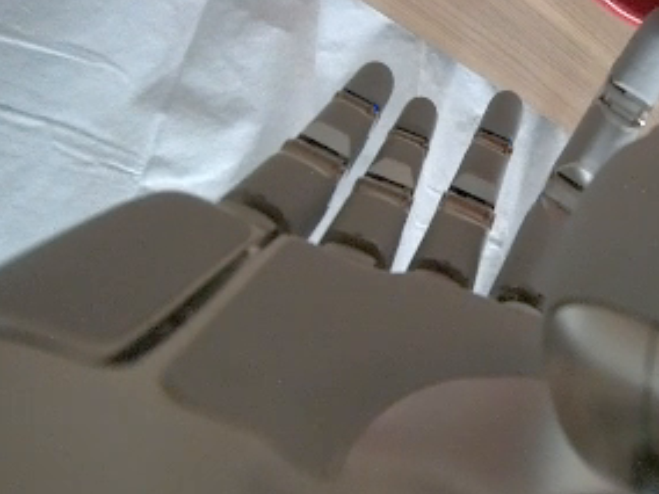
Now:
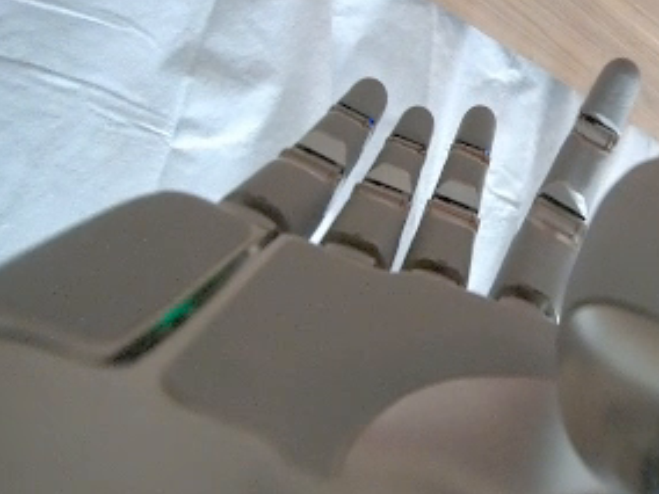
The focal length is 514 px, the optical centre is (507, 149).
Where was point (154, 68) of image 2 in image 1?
[125, 104]
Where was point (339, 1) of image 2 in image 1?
[325, 35]
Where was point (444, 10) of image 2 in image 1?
[432, 47]
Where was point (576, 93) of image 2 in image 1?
[563, 131]
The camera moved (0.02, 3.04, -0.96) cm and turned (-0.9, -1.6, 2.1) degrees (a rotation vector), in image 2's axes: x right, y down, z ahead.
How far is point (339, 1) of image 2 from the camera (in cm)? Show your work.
Same point in image 1: (325, 35)
Lens distortion: small, but non-square pixels can throw off triangulation
Depth by eye ≈ 45.6 cm
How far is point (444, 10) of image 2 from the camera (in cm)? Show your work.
Same point in image 1: (432, 47)
Lens distortion: small, but non-square pixels can throw off triangulation
Depth by eye ≈ 53.0 cm
